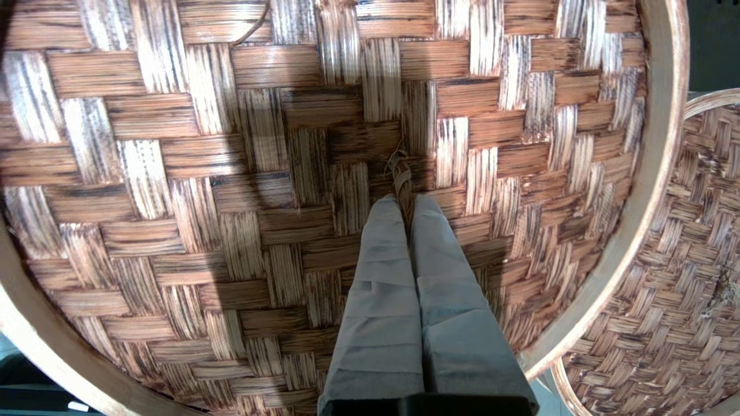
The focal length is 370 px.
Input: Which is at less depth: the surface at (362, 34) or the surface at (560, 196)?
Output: the surface at (362, 34)
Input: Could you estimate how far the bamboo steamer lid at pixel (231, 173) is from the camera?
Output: about 0.139 meters
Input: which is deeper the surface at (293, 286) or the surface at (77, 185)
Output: the surface at (293, 286)
